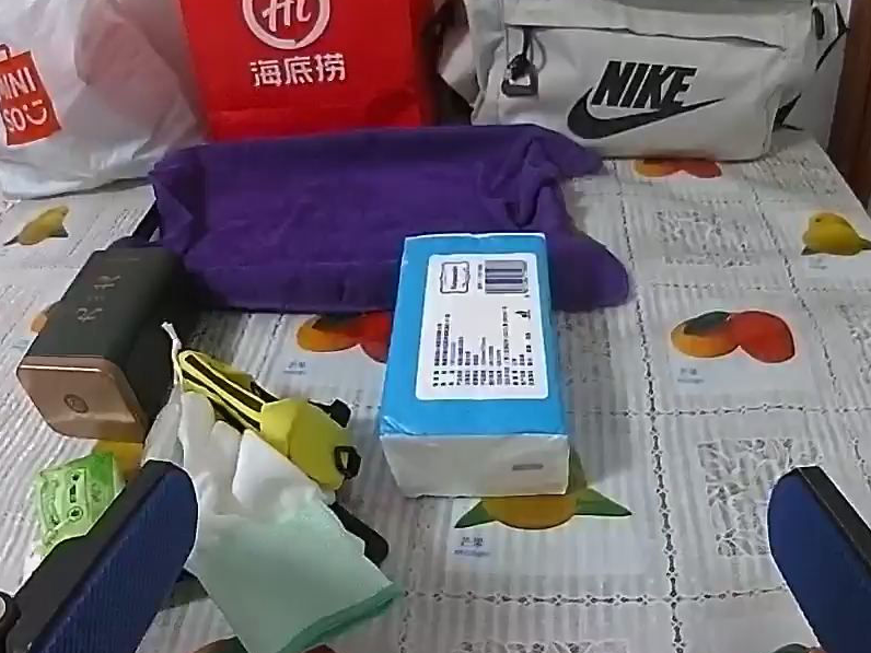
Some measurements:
**To push the blue tissue pack at pixel column 472, row 411 toward the yellow toy at pixel column 308, row 431, which side of the blue tissue pack at pixel column 472, row 411 does my hand go on, left or right, from the camera's view?
1: left
2: right**
2

**In the camera image, which way does the gripper travel when it goes straight from the yellow toy at pixel column 308, row 431 over to the blue tissue pack at pixel column 472, row 411: right or left?
1: left
2: right**
2

**Suppose the purple towel at pixel column 278, row 224 moved straight down the image without any sideways drift. Would it end up in the right half of the frame?
1: no
2: yes**
1

**If a hook dragged the purple towel at pixel column 278, row 224 horizontally until it reached the nearer side edge of the picture, would it move left or right?
1: right
2: left**
2

